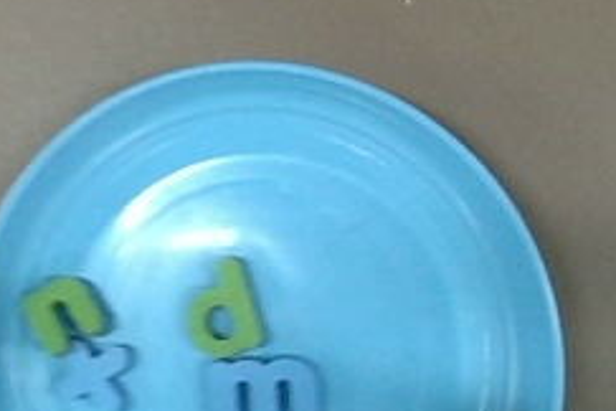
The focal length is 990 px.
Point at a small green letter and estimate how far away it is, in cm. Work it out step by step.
Location: (226, 338)
Edges: (188, 319), (251, 299)
Size in the image = sqrt((251 - 188)^2 + (319 - 299)^2) = 66 px
True size: about 2.3 cm
Distance = focal length * true size / size in the image = 990 * 2.3 / 66 = 34.5 cm
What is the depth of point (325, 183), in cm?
33.8
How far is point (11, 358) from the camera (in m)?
0.347
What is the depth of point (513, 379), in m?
0.318
